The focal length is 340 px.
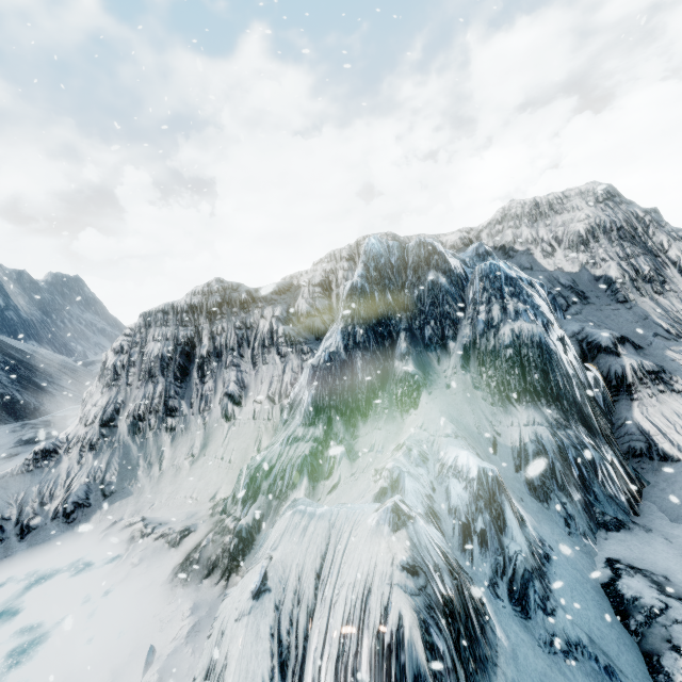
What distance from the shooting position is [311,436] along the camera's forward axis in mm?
6434

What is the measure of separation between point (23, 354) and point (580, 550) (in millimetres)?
38202

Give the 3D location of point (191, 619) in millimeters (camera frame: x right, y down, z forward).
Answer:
(-1936, 3604, 4410)

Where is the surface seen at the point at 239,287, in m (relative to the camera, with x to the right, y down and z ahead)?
(-3.55, -1.88, 11.90)

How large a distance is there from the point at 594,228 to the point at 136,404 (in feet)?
44.3

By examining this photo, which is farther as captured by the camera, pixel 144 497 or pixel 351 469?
pixel 144 497

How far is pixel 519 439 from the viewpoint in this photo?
527 cm

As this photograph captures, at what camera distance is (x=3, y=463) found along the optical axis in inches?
530

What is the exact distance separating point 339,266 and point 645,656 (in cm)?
1179

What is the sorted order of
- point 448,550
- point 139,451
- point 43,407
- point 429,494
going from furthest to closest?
point 43,407 → point 139,451 → point 429,494 → point 448,550

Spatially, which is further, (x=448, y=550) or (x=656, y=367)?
(x=656, y=367)

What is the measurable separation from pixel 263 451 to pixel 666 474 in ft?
22.6

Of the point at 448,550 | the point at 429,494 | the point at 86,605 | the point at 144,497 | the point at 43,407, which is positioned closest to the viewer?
the point at 448,550

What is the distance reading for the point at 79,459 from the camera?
8.65 meters

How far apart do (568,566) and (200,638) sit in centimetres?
436

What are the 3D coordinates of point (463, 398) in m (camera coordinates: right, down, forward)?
(2.21, 1.03, 6.17)

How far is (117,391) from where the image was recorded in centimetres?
998

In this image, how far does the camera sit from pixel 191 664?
3.90 metres

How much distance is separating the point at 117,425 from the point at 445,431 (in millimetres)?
8731

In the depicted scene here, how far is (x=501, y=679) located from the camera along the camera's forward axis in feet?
9.10

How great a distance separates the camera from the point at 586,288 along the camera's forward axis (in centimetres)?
874

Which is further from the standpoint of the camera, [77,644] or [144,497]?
[144,497]

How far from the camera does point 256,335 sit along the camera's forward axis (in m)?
10.8
